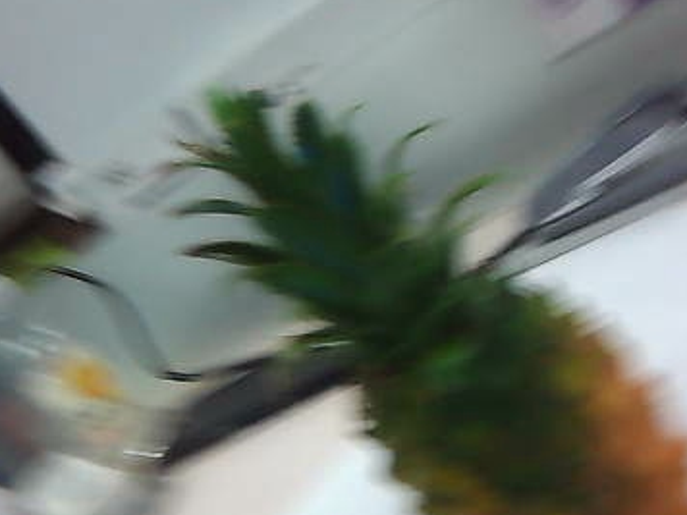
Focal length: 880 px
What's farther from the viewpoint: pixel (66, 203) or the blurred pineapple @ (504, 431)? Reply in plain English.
Between pixel (66, 203) and the blurred pineapple @ (504, 431), the greater distance from the camera belongs to pixel (66, 203).
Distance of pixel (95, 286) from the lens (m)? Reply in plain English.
The distance between the lens and pixel (95, 286) is 0.805 metres.
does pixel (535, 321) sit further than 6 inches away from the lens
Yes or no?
Yes
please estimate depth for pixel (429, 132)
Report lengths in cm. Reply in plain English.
From the viewpoint of this photo, pixel (429, 132) is 67.9 centimetres away.
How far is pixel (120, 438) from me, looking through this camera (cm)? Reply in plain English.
The depth of pixel (120, 438) is 74.8 centimetres.
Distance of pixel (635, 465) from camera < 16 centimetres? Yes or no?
No
